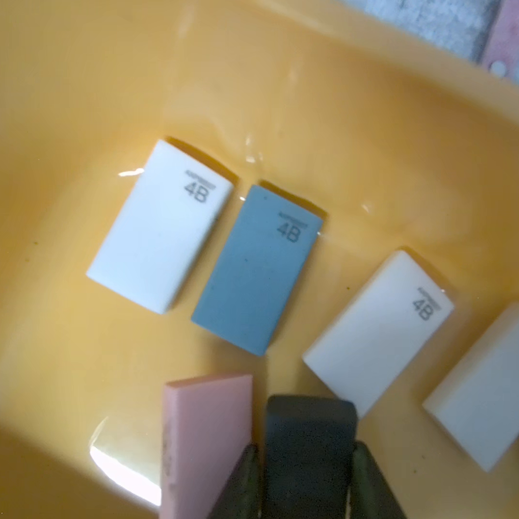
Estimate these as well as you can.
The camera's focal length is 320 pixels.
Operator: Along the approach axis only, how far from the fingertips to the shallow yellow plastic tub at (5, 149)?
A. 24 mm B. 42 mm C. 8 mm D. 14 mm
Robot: A
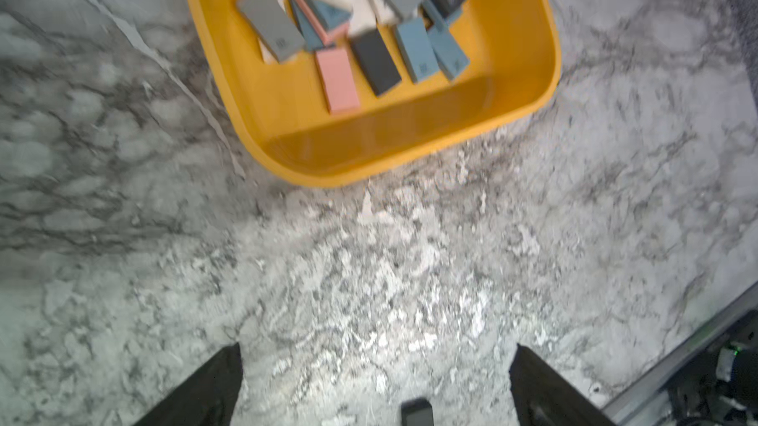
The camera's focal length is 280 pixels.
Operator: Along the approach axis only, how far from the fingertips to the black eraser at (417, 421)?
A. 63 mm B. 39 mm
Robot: A
